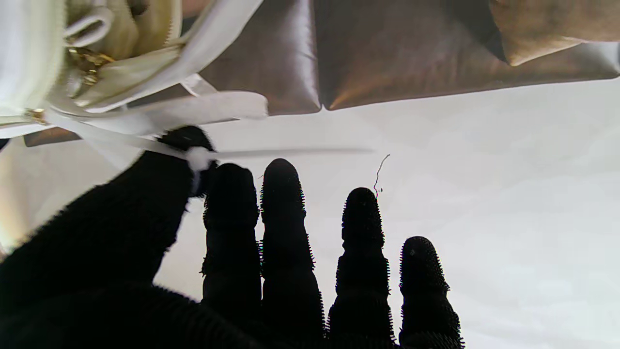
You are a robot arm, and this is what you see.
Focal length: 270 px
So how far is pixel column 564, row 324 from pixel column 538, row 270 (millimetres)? roughly 114mm
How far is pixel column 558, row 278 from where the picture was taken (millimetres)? roughly 431mm
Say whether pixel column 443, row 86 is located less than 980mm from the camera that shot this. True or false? true
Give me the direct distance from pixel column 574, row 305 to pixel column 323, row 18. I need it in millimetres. roughly 627mm
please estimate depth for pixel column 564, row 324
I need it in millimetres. roughly 447mm
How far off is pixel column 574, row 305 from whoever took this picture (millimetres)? roughly 435mm
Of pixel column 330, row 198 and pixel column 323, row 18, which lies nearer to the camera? pixel column 323, row 18
